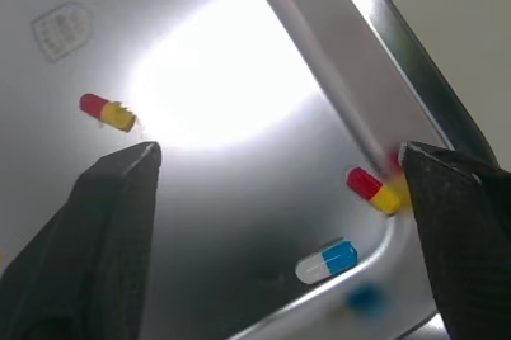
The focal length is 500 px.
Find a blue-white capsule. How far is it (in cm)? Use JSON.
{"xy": [327, 260], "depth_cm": 16.3}
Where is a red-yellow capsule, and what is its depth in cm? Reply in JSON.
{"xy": [376, 190], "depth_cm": 16.6}
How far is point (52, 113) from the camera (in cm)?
18.8
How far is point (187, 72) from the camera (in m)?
0.184
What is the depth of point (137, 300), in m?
0.083
